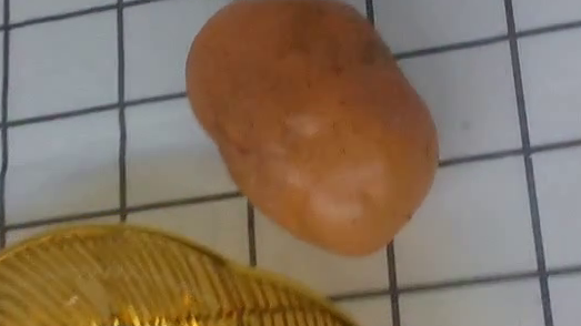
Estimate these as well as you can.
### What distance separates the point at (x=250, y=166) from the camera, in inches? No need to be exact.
12

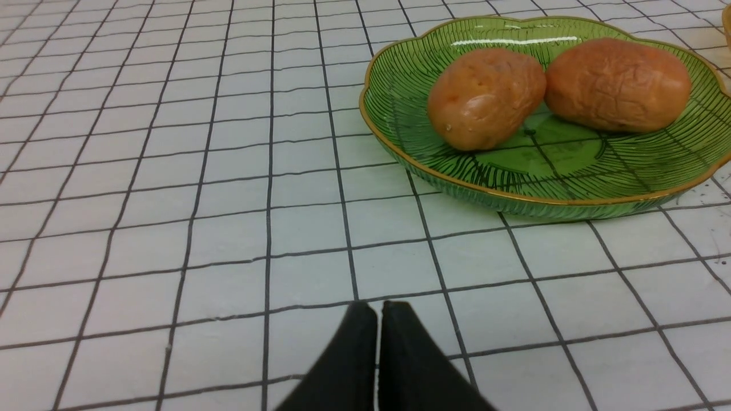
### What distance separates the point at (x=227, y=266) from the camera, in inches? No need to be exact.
12

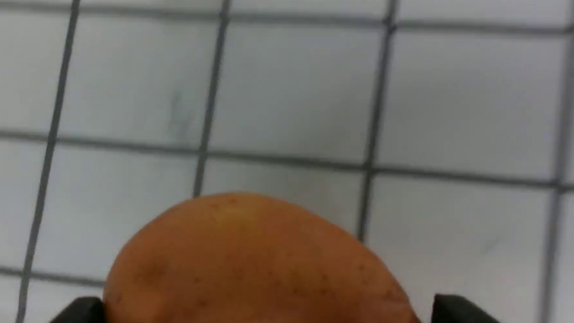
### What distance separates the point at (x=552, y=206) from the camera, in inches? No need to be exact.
6

